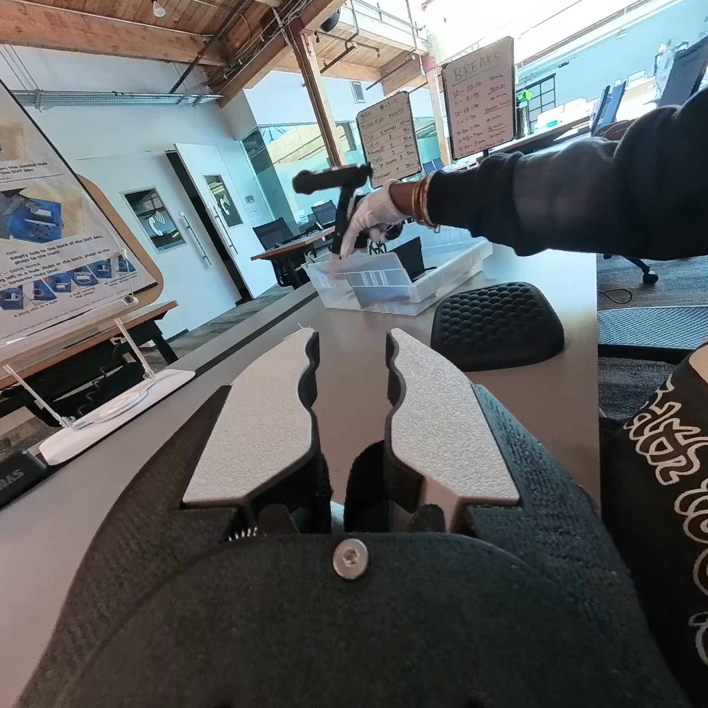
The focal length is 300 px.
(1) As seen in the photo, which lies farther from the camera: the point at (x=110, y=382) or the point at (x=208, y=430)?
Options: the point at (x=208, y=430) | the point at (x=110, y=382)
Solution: the point at (x=110, y=382)
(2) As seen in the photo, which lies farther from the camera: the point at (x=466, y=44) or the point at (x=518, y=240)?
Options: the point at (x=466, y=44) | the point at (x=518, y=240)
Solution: the point at (x=466, y=44)
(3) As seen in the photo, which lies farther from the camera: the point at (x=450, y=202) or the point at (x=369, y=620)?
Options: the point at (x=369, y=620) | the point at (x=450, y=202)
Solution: the point at (x=450, y=202)
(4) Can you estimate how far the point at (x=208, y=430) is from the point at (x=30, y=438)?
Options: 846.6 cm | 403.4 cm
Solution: 403.4 cm
